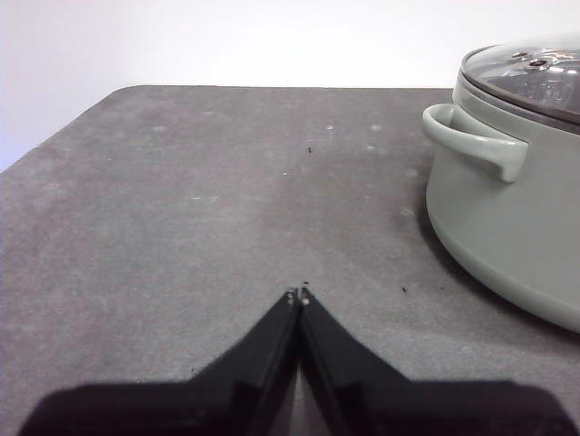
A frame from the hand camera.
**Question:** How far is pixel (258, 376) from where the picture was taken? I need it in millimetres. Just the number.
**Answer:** 80

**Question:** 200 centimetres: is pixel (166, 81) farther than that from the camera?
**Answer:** No

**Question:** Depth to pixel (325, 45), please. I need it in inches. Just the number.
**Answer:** 28.4

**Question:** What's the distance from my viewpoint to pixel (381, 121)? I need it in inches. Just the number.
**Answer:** 23.6

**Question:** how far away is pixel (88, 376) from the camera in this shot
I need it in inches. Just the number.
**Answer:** 9.7

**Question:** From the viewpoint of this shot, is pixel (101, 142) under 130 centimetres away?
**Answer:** Yes

